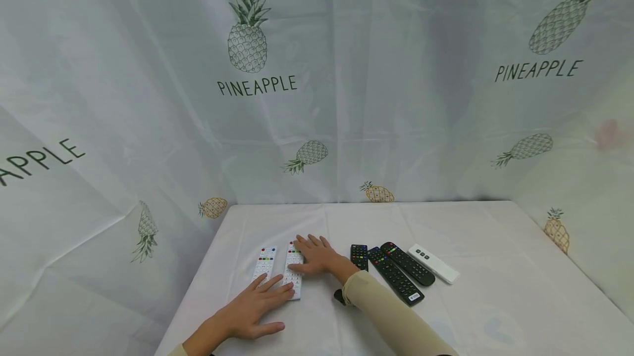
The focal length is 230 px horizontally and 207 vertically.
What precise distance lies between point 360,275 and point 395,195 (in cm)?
39.8

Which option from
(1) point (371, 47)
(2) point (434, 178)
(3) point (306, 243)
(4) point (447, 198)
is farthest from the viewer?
(4) point (447, 198)

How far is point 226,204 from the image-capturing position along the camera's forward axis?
2.746 ft

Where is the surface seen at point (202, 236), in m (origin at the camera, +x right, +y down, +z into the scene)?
(-0.374, 0.215, 0.738)

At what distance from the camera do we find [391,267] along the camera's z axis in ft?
1.91

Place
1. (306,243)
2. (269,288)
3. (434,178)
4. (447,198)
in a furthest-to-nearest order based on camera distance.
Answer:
1. (447,198)
2. (434,178)
3. (306,243)
4. (269,288)

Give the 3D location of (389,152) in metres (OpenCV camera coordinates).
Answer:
(0.210, -0.080, 0.650)

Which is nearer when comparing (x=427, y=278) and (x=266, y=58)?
(x=266, y=58)

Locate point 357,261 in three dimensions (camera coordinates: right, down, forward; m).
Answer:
(0.111, 0.250, 0.606)

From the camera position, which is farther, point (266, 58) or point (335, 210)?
point (335, 210)

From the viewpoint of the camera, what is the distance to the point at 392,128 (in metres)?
0.58

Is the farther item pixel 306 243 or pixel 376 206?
pixel 376 206

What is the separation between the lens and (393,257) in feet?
1.99

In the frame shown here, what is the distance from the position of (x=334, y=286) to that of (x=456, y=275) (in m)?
0.30

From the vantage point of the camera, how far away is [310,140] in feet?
2.09

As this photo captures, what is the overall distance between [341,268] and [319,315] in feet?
0.46

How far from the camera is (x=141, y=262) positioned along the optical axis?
1.604 ft

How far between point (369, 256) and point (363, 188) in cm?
24.5

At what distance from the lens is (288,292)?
51.8 centimetres

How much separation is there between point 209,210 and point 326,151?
46.3 cm

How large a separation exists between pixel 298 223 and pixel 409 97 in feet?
1.70

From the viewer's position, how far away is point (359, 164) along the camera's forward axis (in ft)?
2.25

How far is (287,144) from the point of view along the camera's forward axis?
25.06 inches
